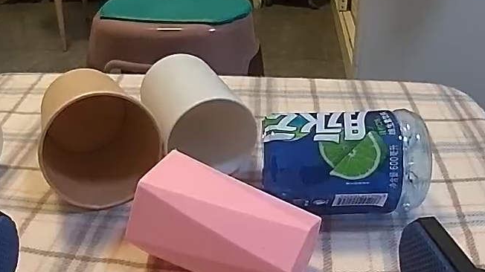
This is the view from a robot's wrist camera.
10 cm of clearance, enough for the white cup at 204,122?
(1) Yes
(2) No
1
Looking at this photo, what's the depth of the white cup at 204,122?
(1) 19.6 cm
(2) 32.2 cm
2
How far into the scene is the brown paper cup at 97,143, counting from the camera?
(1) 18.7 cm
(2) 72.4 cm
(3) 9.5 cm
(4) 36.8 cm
4
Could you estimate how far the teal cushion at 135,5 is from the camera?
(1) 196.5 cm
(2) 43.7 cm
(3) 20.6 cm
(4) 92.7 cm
4
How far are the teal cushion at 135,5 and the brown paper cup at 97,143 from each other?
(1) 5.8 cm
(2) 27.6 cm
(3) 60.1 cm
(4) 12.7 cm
3
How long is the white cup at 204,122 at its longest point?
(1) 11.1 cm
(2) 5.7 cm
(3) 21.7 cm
1
